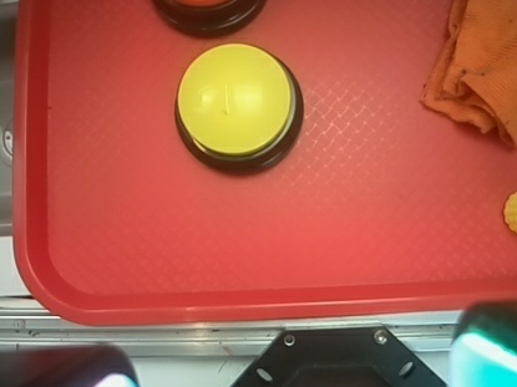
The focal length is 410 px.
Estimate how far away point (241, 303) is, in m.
0.276
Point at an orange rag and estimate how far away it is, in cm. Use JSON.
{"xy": [502, 64], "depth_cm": 26.2}
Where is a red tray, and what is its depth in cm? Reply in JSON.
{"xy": [333, 279], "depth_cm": 28.7}
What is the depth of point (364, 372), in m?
0.258
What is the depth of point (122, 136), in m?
0.286
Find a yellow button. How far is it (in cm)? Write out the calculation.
Pixel: (234, 101)
Edges: (238, 44), (238, 169)
Span in pixels = 169 − 44 = 125 px
True span ≈ 7.9 cm
Distance = focal length × true span / span in pixels = 410 × 7.9 / 125 = 25.9 cm
